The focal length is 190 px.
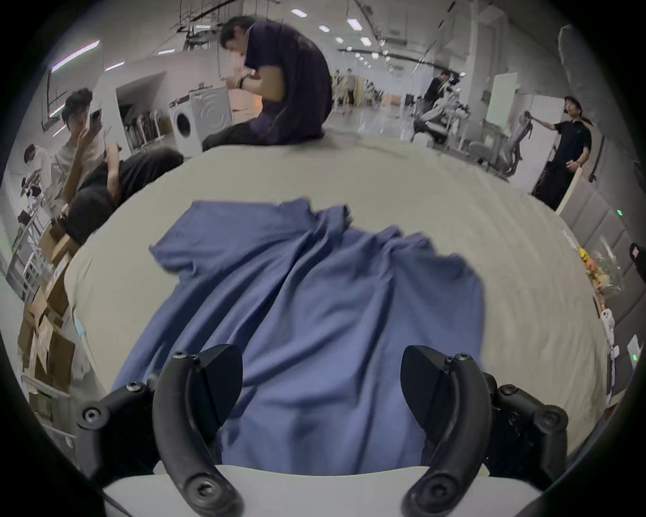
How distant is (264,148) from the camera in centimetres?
58.1

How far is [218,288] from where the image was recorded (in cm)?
20.8

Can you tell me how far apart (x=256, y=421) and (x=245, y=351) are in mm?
71

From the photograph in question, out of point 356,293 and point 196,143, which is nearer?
point 356,293

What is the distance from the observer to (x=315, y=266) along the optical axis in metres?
0.232

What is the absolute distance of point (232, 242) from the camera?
0.255 metres

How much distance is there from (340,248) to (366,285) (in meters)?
0.066

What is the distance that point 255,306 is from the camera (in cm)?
19.0

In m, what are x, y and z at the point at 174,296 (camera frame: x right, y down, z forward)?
(-0.183, 0.045, 0.188)

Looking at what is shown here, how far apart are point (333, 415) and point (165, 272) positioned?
0.285 meters

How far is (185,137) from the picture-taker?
1618 millimetres

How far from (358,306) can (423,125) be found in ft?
13.273

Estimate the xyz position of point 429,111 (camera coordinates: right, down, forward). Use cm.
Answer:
(202.9, -282.2, 255.7)

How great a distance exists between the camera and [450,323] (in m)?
0.186

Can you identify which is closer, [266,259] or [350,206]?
[266,259]

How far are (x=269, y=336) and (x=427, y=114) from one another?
167.24 inches

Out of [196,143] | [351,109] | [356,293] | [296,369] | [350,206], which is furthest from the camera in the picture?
[351,109]

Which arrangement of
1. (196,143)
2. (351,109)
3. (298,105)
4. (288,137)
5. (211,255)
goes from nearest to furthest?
(211,255), (298,105), (288,137), (196,143), (351,109)

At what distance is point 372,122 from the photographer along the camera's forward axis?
11.177 feet

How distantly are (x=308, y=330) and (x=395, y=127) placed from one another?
4468mm

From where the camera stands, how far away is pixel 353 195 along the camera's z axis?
0.366 m

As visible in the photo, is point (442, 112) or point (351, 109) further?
point (351, 109)

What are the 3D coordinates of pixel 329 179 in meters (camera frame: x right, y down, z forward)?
(0.013, -0.181, 0.410)
